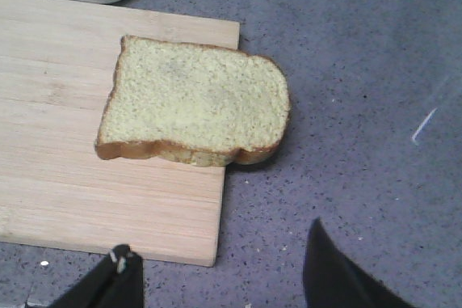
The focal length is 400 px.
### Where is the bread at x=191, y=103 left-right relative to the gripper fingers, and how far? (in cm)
left: 2.1 cm

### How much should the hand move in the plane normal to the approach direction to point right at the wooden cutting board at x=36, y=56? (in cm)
left: 15.6 cm and up: 3.4 cm

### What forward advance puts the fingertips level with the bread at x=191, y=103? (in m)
0.205 m

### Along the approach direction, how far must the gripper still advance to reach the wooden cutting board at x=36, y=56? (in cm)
25.4 cm

